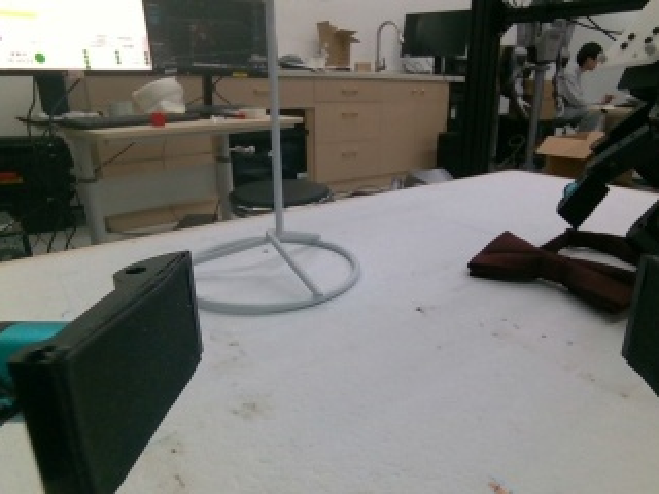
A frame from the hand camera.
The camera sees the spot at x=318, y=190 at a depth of 1.39 m.
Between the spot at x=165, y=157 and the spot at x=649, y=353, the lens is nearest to the spot at x=649, y=353.
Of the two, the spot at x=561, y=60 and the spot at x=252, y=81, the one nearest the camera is the spot at x=252, y=81.
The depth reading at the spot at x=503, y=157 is 3.61 m.
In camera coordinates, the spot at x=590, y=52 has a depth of 3.50 m.
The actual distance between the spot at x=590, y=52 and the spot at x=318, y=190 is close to 3.36 m.
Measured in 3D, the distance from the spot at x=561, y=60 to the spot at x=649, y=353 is 3.96 m.
